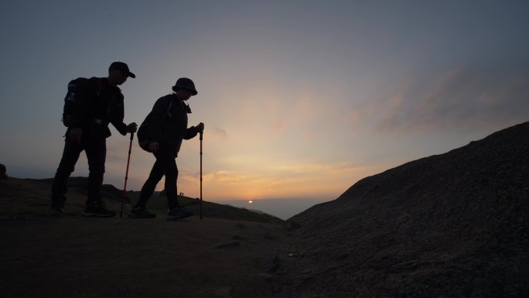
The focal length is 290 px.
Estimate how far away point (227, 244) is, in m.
4.03
